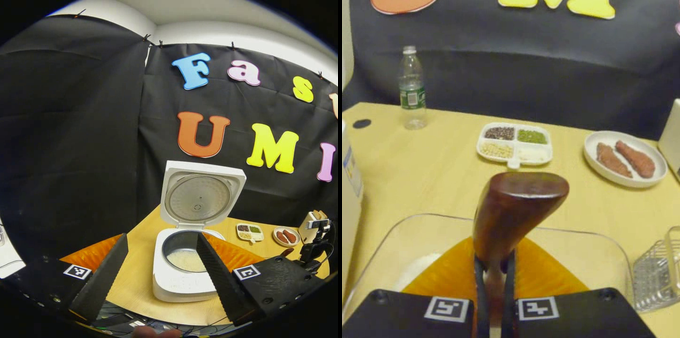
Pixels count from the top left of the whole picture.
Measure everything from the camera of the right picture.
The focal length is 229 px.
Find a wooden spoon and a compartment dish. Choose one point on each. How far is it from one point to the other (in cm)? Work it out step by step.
Wooden spoon: pixel (518, 201), depth ~ 7.4 cm
Compartment dish: pixel (514, 143), depth ~ 47.5 cm
Gap across the image ~ 4.7 cm
Depth gap = 47.5 - 7.4 = 40.1 cm
Straight-line distance = sqrt(gap across the image**2 + depth gap**2) = sqrt(4.7**2 + 40.1**2) = 40.4 cm
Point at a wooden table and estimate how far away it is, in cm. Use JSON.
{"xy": [433, 169], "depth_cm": 39.3}
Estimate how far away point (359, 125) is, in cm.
54.1
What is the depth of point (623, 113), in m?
0.624
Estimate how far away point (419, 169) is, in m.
0.393
